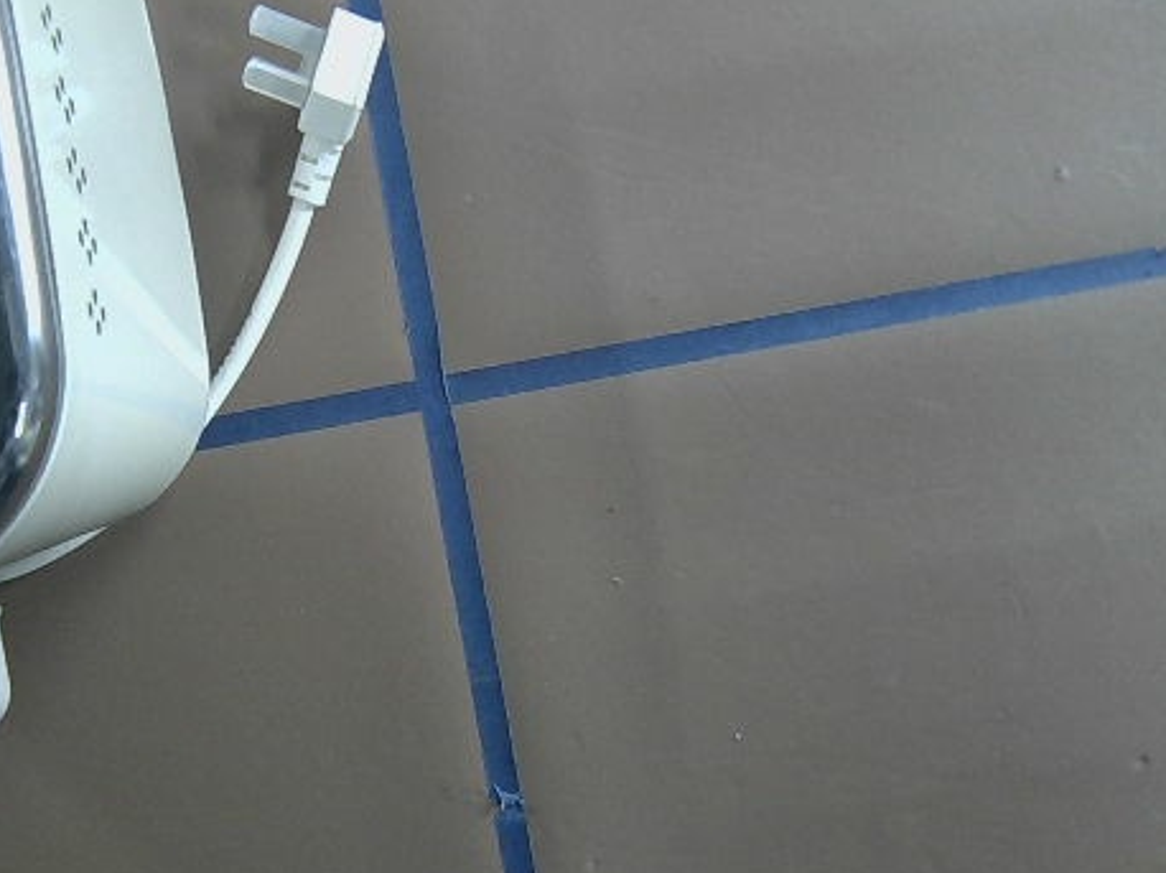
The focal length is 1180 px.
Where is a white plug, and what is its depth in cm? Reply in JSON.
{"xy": [329, 85], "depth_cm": 33.1}
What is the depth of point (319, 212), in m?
0.366
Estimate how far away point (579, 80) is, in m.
0.365
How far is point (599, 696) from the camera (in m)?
0.377
